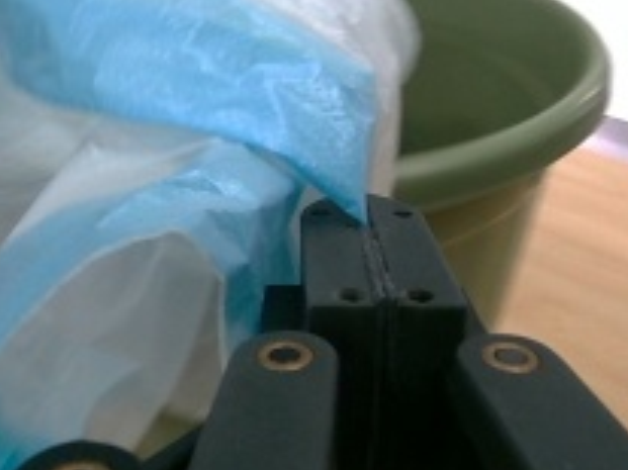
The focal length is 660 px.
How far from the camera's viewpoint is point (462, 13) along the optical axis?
278 millimetres

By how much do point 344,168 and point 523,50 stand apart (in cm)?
18.0

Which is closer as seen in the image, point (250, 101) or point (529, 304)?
point (250, 101)

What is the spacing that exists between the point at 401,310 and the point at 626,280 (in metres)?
0.381

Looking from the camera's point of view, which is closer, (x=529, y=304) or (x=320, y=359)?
(x=320, y=359)

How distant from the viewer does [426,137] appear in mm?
307

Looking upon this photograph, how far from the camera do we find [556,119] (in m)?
0.162

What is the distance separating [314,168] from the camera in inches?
4.22

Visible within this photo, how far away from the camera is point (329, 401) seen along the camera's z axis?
64mm

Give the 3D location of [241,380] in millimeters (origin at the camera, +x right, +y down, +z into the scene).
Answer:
(-7, 15, 67)

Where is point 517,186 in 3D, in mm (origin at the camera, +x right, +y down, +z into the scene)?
(52, -13, 170)

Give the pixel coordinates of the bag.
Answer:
(159,47)

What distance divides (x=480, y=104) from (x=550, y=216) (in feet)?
0.703

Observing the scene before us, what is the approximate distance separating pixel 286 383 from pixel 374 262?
0.094 ft

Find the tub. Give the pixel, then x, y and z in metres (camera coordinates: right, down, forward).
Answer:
[508, 62], at (0.079, -0.070, 0.267)

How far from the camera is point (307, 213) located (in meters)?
0.108

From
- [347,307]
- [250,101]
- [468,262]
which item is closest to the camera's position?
[347,307]

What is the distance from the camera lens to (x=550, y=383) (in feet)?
0.222

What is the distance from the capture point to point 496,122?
0.915ft
